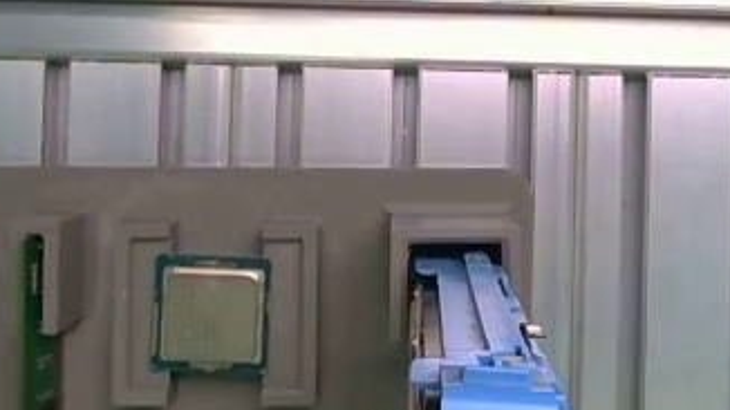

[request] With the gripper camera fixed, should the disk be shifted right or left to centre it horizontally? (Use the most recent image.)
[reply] left
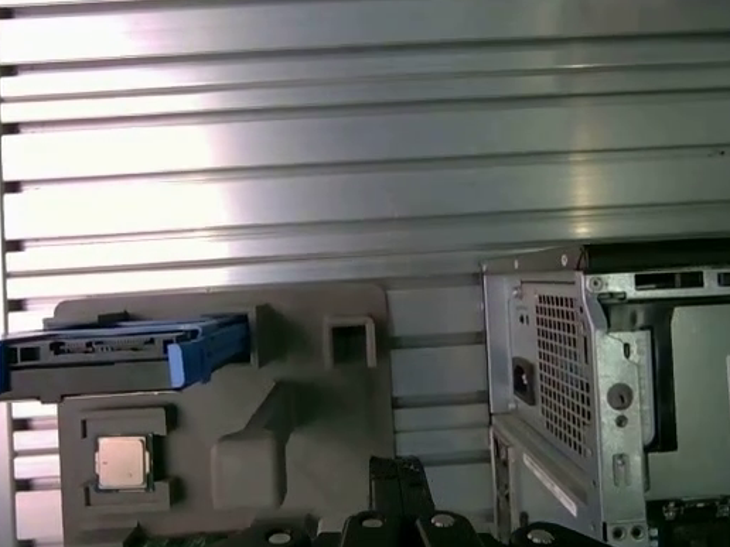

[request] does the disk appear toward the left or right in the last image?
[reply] left
